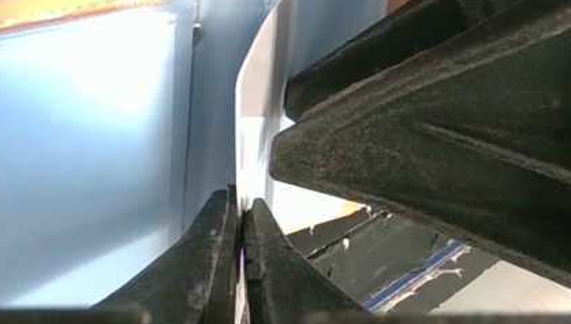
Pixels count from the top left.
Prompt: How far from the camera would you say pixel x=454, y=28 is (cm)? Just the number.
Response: 15.4

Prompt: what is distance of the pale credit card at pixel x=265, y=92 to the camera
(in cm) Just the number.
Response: 15.6

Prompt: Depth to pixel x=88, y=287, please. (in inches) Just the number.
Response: 6.3

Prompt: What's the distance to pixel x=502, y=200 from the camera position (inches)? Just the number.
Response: 5.4

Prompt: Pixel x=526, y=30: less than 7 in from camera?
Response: Yes

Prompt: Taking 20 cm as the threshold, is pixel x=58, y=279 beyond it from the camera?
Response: No

